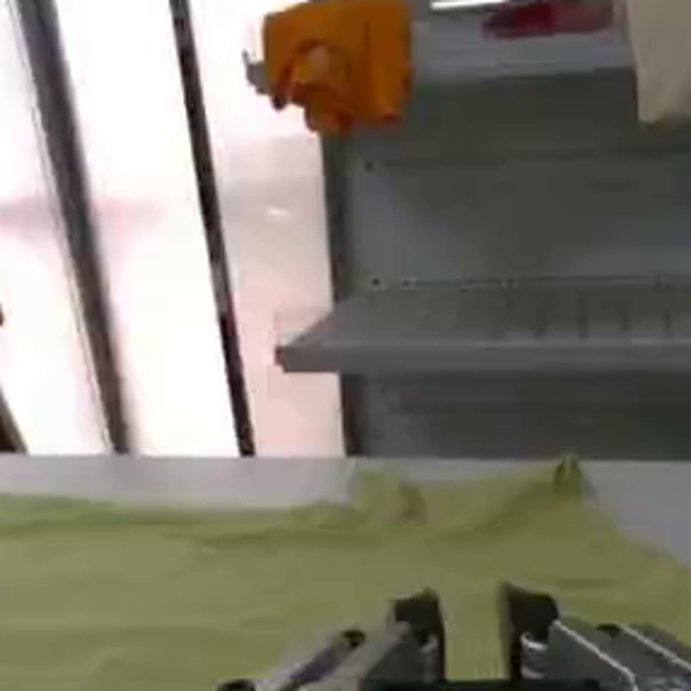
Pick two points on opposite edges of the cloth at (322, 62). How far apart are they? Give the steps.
Real size ≈ 18.3 cm
Edges: (264, 62), (409, 62)
Size in the image = 409 − 264 = 145 px
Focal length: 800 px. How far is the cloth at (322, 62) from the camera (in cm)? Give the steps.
Depth = focal length × real size ÷ size in the image = 800 × 18.3 ÷ 145 = 101.0 cm
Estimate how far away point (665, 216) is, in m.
1.297
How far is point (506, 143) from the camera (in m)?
1.301
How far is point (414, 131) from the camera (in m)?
1.322
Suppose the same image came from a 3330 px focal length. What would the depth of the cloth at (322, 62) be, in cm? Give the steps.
Depth = focal length × real size ÷ size in the image = 3330 × 18.3 ÷ 145 = 420.3 cm
